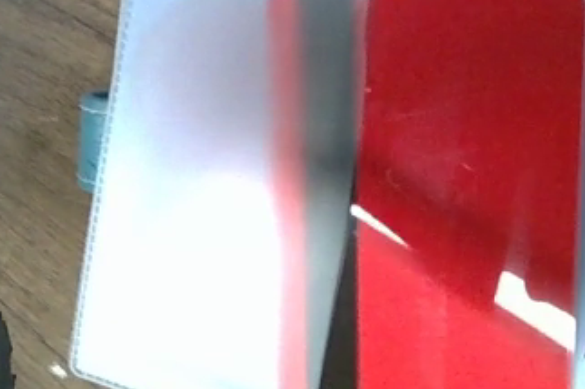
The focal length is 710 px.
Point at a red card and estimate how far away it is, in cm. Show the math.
Pixel: (475, 73)
Edges: (357, 243), (574, 254)
Span in pixels = √((574 − 357)² + (254 − 243)²) = 217 px
True span ≈ 3.5 cm
Distance from the camera = focal length × true span / span in pixels = 710 × 3.5 / 217 = 11.5 cm
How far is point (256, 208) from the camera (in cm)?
13.1
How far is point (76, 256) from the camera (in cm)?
18.0
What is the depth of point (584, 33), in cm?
10.2
